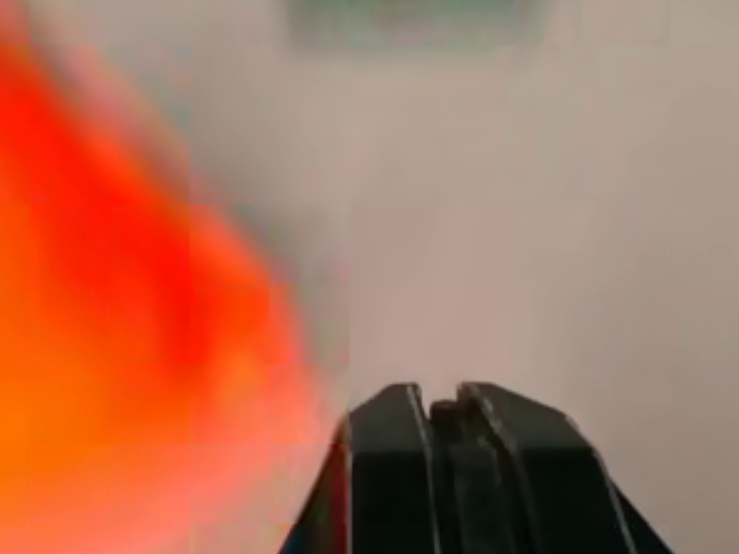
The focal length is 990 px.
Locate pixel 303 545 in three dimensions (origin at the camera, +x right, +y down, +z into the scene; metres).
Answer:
(-0.005, 0.020, 0.071)

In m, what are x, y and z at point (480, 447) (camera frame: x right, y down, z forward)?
(0.009, 0.014, 0.078)

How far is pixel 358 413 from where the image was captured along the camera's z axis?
0.088m

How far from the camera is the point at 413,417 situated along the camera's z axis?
0.274 feet

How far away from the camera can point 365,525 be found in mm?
69

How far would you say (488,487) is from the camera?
7.3cm

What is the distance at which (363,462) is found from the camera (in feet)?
0.246

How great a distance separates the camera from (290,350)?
0.870ft

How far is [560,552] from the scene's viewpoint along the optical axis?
66mm

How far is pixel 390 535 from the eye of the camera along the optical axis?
6.8 centimetres

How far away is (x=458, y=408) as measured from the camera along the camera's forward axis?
9.2 cm
